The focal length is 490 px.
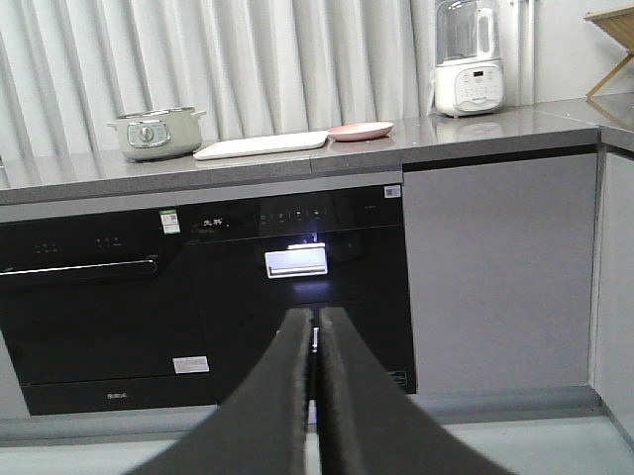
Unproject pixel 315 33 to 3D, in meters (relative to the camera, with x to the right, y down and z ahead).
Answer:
(-0.003, -0.673, 1.744)

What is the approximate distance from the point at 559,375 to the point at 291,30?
1385 millimetres

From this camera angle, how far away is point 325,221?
1285 millimetres

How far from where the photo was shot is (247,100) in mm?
1841

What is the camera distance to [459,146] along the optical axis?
118.6 centimetres

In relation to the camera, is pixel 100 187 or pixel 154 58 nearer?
pixel 100 187

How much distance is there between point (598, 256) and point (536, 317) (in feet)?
0.735

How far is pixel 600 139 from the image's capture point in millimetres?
1148

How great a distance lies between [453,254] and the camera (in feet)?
4.225

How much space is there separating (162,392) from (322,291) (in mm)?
590

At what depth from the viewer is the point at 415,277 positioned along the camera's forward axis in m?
1.316

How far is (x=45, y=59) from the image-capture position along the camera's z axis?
1.857 metres

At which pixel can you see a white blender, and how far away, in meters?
(468, 61), 1.547 meters

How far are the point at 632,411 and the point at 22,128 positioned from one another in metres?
2.221

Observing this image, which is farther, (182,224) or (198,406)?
(198,406)

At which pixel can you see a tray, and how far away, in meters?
(262,145), 1.479 meters

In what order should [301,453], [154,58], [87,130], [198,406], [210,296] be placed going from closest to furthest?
[301,453], [210,296], [198,406], [154,58], [87,130]

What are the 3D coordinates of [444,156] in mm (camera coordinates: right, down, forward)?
(311, -161, 1196)

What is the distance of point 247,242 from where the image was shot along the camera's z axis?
1318mm
